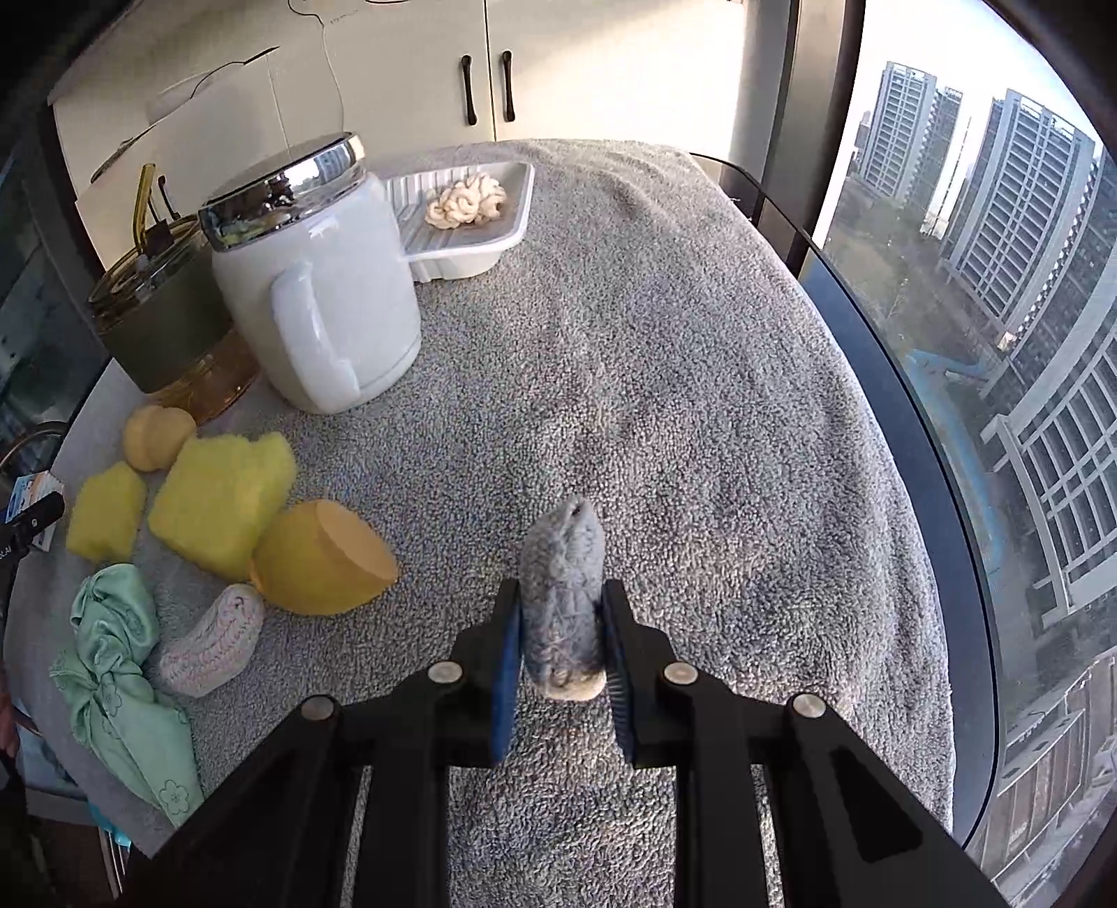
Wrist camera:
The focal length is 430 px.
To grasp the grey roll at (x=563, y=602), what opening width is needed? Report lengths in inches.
0.8

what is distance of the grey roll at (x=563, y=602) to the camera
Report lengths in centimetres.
10.2

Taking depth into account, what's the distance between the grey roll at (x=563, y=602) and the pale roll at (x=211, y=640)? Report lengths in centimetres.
12.7

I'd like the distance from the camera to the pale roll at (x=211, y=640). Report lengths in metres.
0.107

